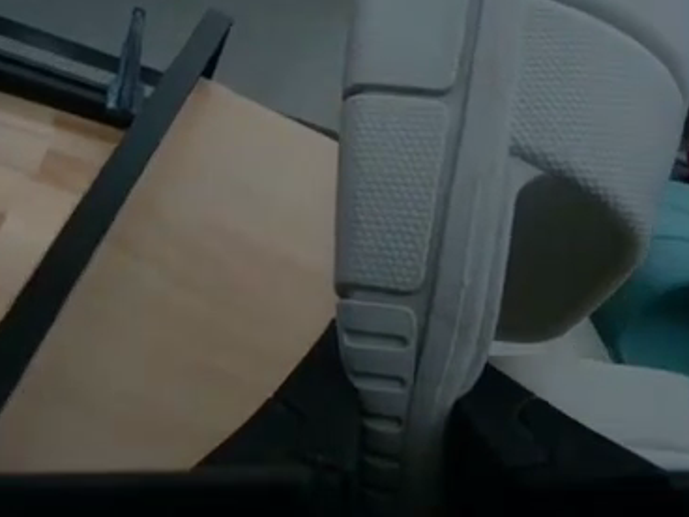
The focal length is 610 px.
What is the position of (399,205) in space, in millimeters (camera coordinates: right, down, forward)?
(7, -7, 76)

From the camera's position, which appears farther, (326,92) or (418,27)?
(326,92)

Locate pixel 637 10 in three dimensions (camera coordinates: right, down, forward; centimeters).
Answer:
(4.0, -3.4, 8.3)

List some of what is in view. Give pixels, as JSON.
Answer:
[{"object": "flat grey slide", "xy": [631, 411]}]

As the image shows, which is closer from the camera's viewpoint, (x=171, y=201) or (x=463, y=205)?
(x=463, y=205)

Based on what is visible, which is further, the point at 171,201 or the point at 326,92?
the point at 326,92

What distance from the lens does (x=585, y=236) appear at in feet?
0.31

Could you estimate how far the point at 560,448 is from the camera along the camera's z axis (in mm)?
63

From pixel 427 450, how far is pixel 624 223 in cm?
4.4

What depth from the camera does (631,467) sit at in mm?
58

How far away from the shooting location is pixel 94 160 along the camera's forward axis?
0.40 metres

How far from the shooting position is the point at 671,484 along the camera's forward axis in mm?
36

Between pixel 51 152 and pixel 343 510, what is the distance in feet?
1.29

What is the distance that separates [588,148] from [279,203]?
0.607ft

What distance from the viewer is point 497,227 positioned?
76 mm

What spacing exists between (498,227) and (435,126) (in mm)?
15

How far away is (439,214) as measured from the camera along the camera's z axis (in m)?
0.08

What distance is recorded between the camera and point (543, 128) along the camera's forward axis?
0.259 ft
